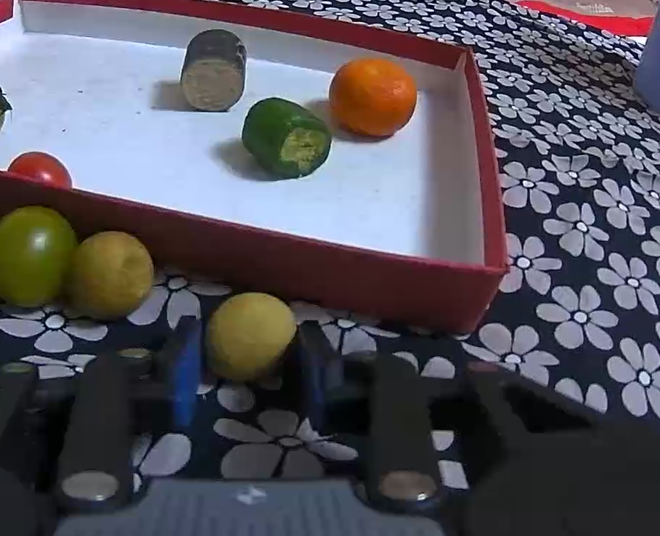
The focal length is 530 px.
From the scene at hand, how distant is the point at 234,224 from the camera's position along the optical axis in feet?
0.538

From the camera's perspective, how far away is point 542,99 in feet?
1.187

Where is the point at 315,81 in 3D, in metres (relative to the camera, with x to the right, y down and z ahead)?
(-0.007, -0.109, 0.306)

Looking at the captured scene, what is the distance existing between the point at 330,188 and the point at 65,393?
0.170 meters

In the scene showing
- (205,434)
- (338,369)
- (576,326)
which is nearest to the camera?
(338,369)

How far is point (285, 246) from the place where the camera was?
0.166 metres

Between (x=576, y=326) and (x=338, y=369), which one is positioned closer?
(x=338, y=369)

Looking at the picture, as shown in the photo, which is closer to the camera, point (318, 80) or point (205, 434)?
point (205, 434)

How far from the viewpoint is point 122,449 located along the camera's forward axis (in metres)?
0.065

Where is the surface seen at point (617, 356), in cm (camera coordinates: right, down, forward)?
(11.3, 3.7, 18.8)

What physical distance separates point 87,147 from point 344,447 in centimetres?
18.4

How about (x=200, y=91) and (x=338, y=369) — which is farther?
(x=200, y=91)

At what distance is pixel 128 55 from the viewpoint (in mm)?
308

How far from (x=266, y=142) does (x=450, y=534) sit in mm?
194

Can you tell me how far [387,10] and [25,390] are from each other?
0.473m

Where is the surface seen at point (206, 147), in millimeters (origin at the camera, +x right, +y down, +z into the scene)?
(-58, -57, 247)

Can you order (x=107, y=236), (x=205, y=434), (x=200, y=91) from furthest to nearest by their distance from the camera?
(x=200, y=91), (x=107, y=236), (x=205, y=434)

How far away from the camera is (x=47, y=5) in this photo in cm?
30.7

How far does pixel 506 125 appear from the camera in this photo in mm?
311

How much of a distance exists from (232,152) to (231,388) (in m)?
0.135

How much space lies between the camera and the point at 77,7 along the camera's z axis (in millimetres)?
308

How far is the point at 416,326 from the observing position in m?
0.186

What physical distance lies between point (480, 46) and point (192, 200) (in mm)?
323
